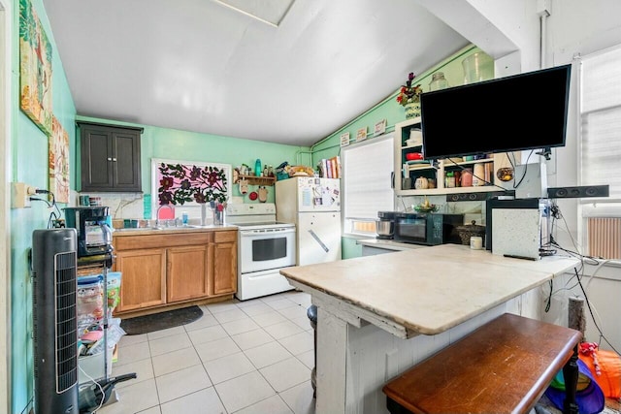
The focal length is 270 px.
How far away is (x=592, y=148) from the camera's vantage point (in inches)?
79.1

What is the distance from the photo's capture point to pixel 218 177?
3.99 metres

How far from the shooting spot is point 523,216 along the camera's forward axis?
1.64m

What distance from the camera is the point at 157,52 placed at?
2.42 meters

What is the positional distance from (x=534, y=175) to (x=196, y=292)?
3.48 metres

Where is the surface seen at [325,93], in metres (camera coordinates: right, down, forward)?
(0.19, -1.41, 3.37)

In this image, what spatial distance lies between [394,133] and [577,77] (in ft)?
5.24

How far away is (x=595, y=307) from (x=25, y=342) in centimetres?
358

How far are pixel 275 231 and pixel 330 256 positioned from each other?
101 cm

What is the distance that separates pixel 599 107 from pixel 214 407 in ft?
10.9

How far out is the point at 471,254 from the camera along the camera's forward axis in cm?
176

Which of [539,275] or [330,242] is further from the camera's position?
[330,242]

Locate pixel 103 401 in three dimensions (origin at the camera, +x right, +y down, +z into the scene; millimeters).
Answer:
(-1259, 1185, 1649)

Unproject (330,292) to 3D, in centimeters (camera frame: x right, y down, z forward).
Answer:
(7, 30, 95)

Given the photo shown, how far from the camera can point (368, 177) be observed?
3898 millimetres

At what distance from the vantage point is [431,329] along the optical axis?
67 centimetres

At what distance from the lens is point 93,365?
180cm

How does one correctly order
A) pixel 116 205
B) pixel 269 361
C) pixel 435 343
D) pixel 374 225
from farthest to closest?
pixel 374 225
pixel 116 205
pixel 269 361
pixel 435 343

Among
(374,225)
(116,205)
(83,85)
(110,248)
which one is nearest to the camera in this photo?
(110,248)

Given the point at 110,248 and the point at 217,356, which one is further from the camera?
the point at 217,356

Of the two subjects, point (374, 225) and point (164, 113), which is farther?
point (374, 225)

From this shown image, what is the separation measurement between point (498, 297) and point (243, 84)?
9.86 feet

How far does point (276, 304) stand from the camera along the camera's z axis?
336 centimetres
